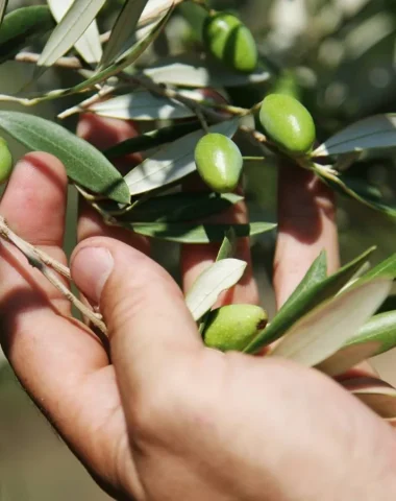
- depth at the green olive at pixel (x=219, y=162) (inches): 16.3
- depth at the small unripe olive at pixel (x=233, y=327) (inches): 15.7
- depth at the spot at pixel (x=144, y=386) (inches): 14.9
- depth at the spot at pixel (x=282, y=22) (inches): 21.5
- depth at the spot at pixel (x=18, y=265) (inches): 17.4
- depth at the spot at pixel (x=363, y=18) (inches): 20.2
